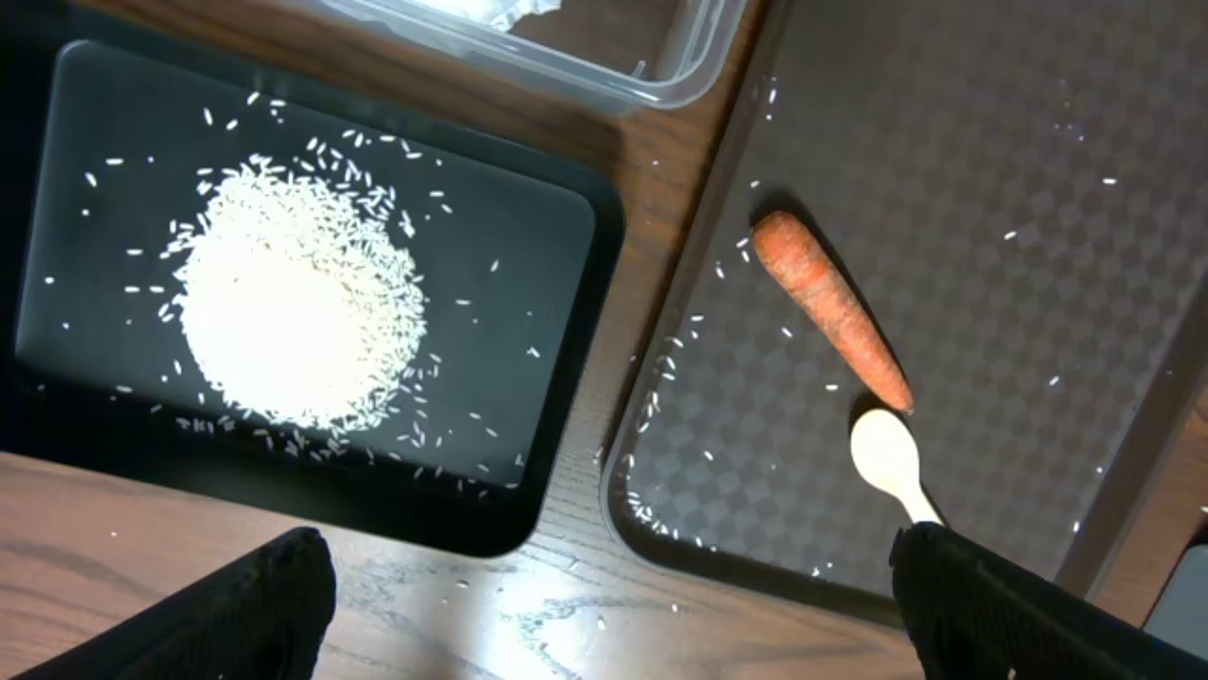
How far away from the viewer does the black tray at pixel x=110, y=87 sit? I need it in millimeters.
about 271 millimeters
Planning a pinch grasp on the carrot stick: how wide is it? I need it in millimeters.
about 22 millimeters
Give me the direct distance from the black tray at pixel x=110, y=87 to the carrot stick at pixel x=799, y=265. I need it in millimeters.
about 323 millimeters
